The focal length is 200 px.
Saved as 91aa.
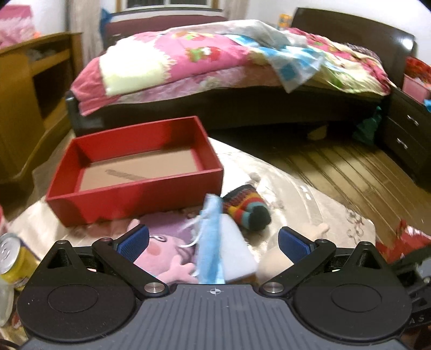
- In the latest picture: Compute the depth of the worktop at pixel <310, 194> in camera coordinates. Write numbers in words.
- Thirty-seven centimetres
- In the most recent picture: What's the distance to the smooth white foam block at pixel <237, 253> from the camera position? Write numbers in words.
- Twenty-four centimetres
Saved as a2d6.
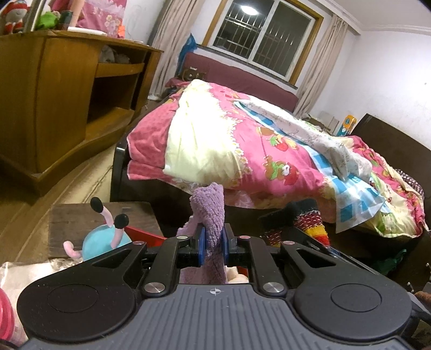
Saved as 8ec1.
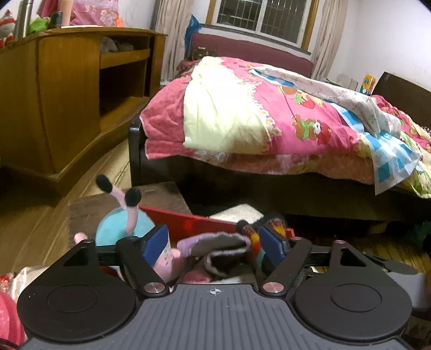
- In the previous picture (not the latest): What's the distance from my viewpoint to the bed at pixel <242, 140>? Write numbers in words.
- Fifty-two centimetres
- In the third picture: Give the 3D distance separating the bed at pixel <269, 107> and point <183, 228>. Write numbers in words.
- Thirty-three centimetres
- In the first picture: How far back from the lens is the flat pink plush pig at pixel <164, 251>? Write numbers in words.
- Nineteen centimetres
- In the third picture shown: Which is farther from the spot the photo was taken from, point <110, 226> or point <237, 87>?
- Point <237, 87>
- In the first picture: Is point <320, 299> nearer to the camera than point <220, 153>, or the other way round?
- Point <320, 299>
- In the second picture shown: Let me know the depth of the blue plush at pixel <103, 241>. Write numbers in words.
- Twenty-one centimetres
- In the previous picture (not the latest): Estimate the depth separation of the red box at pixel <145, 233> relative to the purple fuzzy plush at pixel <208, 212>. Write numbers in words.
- Twenty-one centimetres
